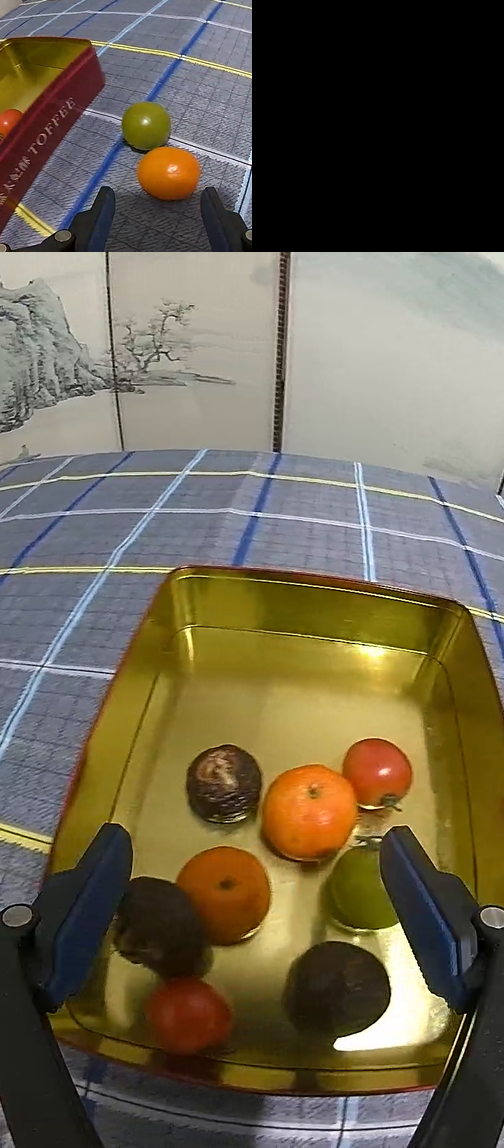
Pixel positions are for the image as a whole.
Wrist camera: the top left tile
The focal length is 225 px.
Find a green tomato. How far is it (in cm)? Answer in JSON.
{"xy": [145, 124], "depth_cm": 15.2}
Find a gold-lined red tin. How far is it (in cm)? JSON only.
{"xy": [41, 139], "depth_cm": 16.4}
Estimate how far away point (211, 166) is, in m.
0.160
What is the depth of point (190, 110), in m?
0.196
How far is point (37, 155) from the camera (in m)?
0.163
